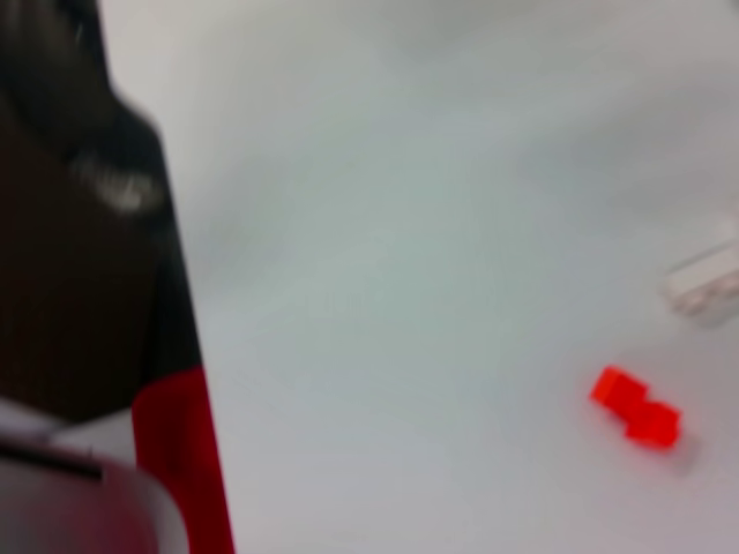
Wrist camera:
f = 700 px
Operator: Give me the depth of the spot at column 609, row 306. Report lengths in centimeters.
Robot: 30.4 centimeters.
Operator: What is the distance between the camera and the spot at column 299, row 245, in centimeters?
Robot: 35.2 centimeters.
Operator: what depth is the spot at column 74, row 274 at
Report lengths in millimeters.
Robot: 995 millimeters.
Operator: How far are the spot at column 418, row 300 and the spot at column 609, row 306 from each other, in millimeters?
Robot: 84 millimeters.
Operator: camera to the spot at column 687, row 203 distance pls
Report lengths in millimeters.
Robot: 316 millimeters.
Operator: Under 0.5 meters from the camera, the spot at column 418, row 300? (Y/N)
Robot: Y.
